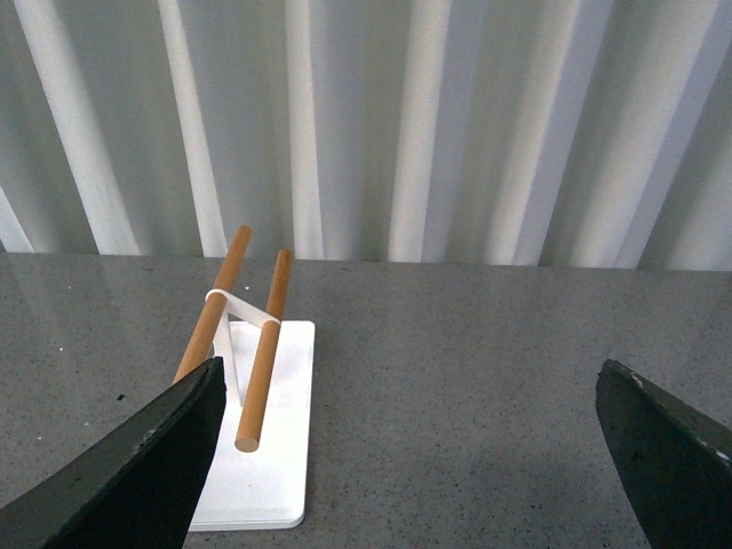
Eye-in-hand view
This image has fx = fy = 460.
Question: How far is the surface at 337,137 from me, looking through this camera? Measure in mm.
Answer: The surface at 337,137 sits about 591 mm away.

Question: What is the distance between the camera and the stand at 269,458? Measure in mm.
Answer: Its depth is about 389 mm.

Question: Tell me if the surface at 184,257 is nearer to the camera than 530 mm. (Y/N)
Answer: N

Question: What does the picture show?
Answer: A white stand holding two brown rods sits on a dark grey speckled surface in front of a pale curtain, with dark gripper fingers at the lower corners.

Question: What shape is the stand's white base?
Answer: A flat rectangle with rounded corners.

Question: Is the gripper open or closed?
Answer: The gripper is open.

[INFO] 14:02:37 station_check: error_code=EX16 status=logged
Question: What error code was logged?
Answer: The logged error code was EX16.

